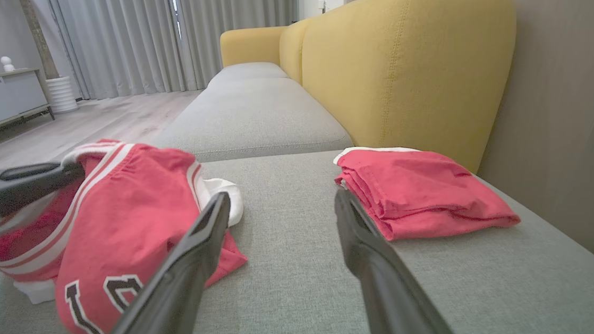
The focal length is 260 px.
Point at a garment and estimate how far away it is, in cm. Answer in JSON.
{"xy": [104, 232], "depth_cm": 18.7}
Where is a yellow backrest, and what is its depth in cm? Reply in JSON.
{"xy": [407, 51], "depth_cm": 54.1}
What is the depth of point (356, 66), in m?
0.70
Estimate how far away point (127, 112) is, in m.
2.62
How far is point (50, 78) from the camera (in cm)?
271.7
